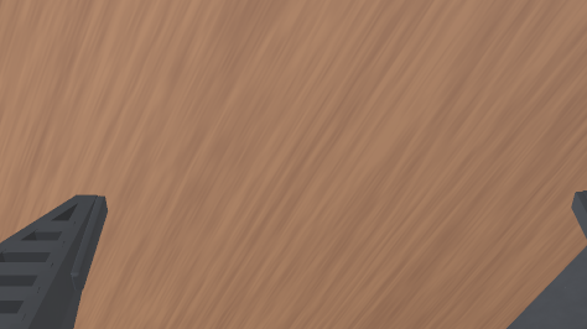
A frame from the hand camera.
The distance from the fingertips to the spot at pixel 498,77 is 24.5 cm.
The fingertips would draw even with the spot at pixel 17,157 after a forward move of 20.6 cm.
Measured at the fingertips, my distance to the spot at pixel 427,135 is 25.1 cm.
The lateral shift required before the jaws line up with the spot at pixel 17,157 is 16.8 cm left.
